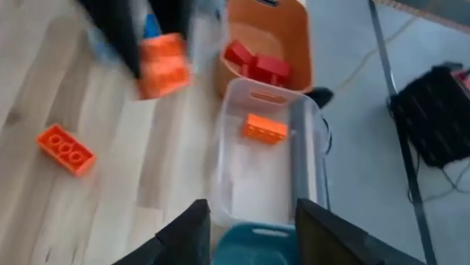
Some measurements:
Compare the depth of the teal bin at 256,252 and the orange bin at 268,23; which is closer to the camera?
I'd say the teal bin.
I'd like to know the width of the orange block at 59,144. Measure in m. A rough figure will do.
I'd estimate 0.04 m.
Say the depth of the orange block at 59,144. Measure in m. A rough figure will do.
Depth: 0.35 m.
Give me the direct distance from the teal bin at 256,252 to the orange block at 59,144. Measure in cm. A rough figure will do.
Just about 29 cm.
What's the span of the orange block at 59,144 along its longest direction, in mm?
Around 71 mm, longest side.
